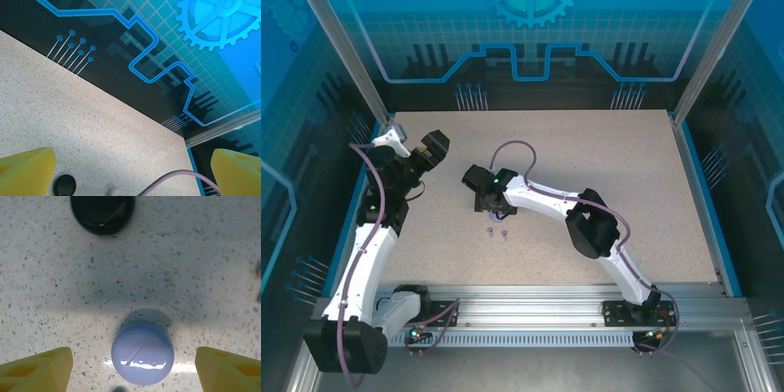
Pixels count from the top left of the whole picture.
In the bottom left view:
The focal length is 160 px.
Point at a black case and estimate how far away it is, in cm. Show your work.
Location: (102, 210)
Edge pixels: (74, 215), (131, 215)
Size in the image = 131 - 74 = 57 px
Physical size ~ 4.2 cm
Distance from the camera = focal length * physical size / size in the image = 160 * 4.2 / 57 = 11.8 cm
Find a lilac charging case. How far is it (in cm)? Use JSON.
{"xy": [142, 353], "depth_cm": 11.8}
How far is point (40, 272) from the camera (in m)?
0.14
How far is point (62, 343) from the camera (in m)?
0.15
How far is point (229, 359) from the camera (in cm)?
7.2
